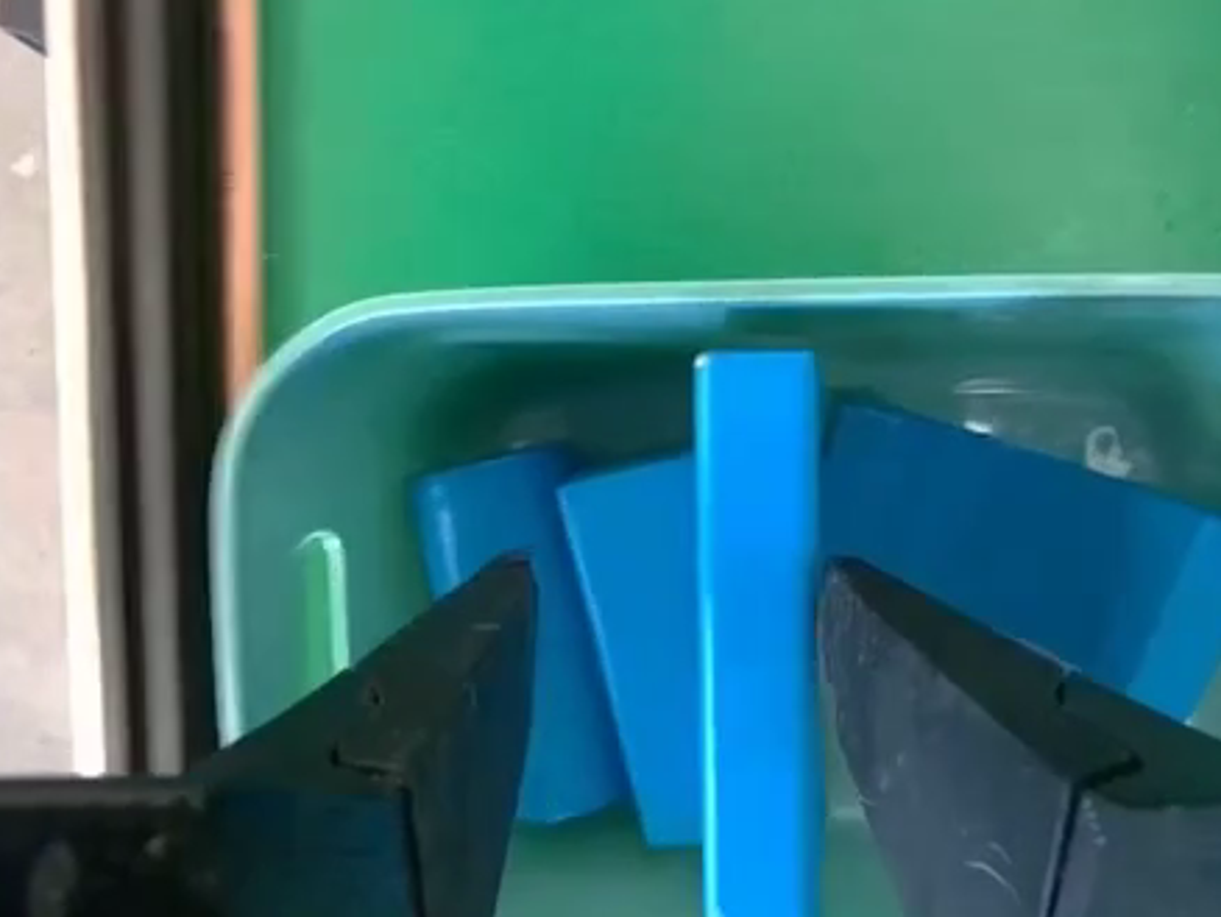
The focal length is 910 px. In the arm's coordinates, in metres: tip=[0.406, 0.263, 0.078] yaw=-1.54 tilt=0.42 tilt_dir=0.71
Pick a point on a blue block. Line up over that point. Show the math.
Blue block: at (1108, 575)
Where the gripper would land: (684, 589)
Offset right in the image ≈ 0.055 m
Offset up in the image ≈ -0.002 m
Image right, in the arm's axes = (cos(yaw), sin(yaw)) = (cos(-1.54), sin(-1.54)) = (0.031, -1.000)
Image up, in the arm's axes = (-sin(yaw), cos(yaw)) = (1.000, 0.031)
Move = offset right × image right + offset up × image up = 0.055 × (0.031, -1.000) + (-0.002) × (1.000, 0.031) = (0.000, -0.055) m
Goal = tip + move = (0.406, 0.263) + (0.000, -0.055) = (0.406, 0.208) m
Distance to move = √(0.000² + (-0.055)²) = 0.055 m
Lined up already (within 0.02 m)? 0.055 ≥ 0.02, so no
